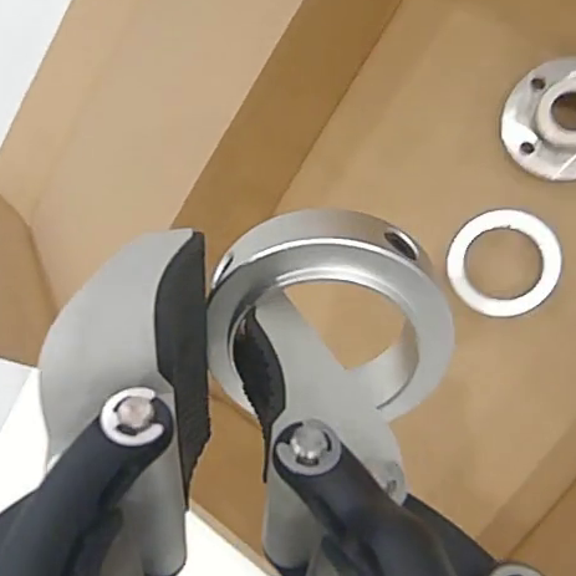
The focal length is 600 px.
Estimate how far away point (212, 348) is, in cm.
13.0
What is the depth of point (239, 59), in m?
0.28
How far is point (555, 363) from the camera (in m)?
0.28
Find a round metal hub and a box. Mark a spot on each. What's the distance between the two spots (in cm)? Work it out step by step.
Round metal hub: at (570, 113), depth ≈ 26.5 cm
Box: at (310, 9), depth ≈ 26.2 cm
Offset in the image plane ≈ 12.7 cm
Depth offset = 26.5 - 26.2 = 0.3 cm
Distance = sqrt(offset in the image plane^2 + depth offset^2) = sqrt(12.7^2 + 0.3^2) = 12.7 cm
